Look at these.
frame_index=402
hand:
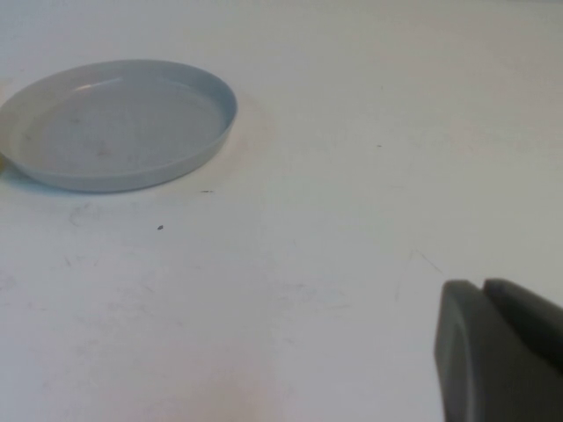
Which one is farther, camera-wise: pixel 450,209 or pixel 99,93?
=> pixel 99,93
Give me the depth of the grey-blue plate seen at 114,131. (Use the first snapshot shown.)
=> 43.3 centimeters
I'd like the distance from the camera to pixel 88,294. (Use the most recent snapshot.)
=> 31.2 centimeters
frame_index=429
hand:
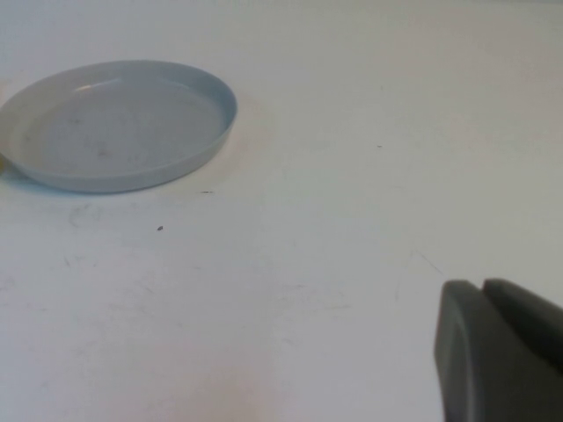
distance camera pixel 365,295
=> 30.9 centimeters
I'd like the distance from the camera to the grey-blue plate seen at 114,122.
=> 44.5 centimeters
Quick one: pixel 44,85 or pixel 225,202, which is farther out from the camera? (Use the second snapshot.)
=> pixel 44,85
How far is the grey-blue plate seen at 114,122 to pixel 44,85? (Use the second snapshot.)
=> 7.5 centimeters
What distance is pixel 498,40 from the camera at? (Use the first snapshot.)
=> 58.1 centimeters
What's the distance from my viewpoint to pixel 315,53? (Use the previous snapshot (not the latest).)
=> 56.1 centimeters
